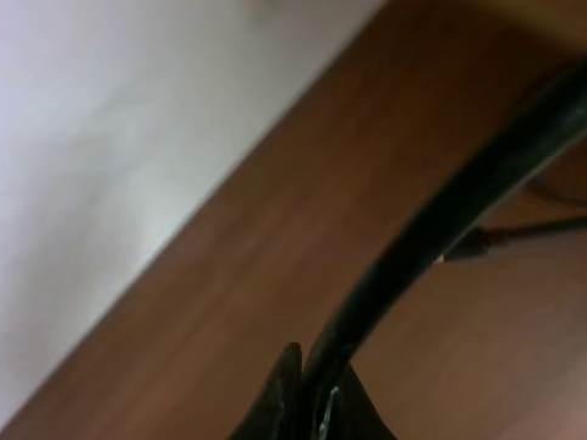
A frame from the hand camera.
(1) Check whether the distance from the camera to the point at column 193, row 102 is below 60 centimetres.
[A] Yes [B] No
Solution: [A]
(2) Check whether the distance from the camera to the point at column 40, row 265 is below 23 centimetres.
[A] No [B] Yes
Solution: [A]
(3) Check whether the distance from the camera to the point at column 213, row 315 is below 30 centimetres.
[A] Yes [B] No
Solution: [B]
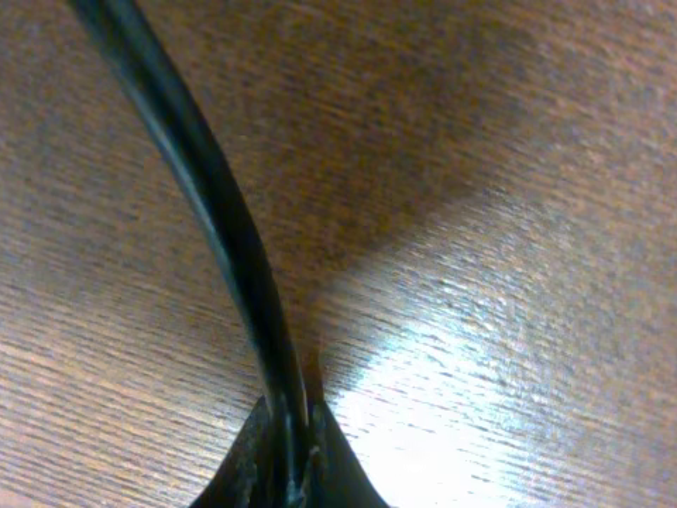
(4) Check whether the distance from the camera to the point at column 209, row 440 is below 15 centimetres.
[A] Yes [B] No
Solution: [A]
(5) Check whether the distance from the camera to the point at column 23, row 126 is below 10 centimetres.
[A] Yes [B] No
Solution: [A]
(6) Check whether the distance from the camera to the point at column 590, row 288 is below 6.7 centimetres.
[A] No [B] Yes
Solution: [A]
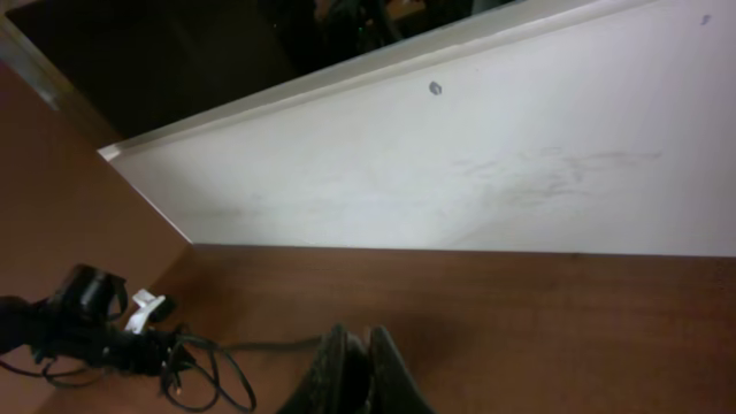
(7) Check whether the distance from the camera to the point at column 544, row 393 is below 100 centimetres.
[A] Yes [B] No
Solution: [A]
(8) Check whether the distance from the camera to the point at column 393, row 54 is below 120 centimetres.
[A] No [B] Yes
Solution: [B]
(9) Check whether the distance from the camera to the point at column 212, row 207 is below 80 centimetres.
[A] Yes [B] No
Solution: [B]
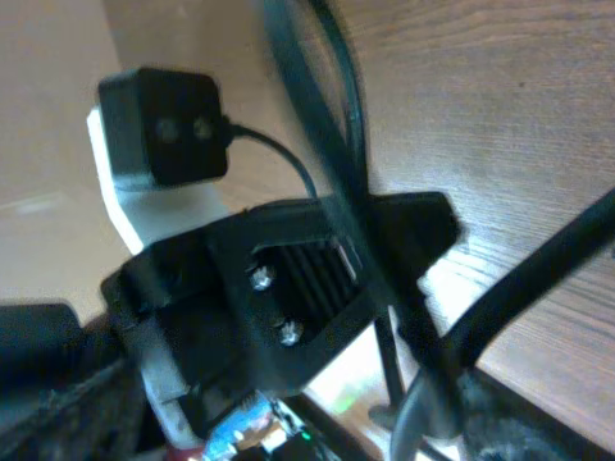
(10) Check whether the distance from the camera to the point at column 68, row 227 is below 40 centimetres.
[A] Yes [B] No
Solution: [B]
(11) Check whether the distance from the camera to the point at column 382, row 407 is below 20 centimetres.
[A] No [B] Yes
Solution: [A]
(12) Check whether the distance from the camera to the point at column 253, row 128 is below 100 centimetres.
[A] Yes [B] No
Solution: [A]
